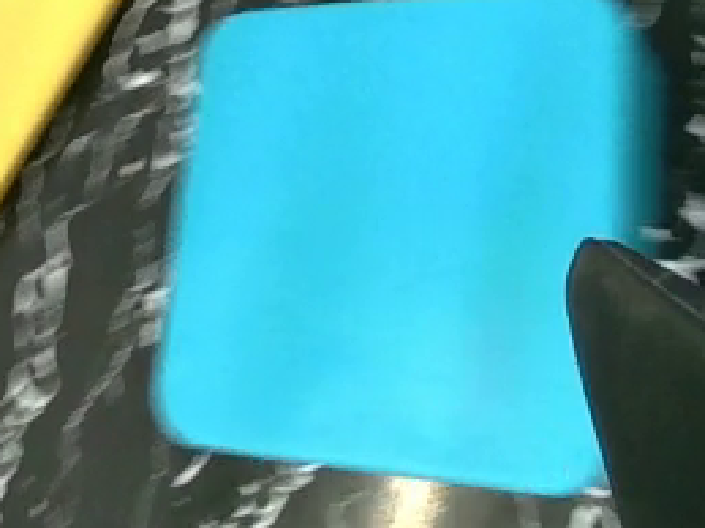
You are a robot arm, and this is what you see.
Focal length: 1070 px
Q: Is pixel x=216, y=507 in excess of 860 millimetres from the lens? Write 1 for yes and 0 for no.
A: 0
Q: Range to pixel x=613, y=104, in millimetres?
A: 381 millimetres
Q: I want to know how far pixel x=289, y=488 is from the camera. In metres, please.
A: 0.483 metres
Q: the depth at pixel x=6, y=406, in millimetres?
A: 555 millimetres
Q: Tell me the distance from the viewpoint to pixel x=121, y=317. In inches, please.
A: 21.0 inches
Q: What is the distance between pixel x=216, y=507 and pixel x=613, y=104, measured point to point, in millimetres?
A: 254 millimetres
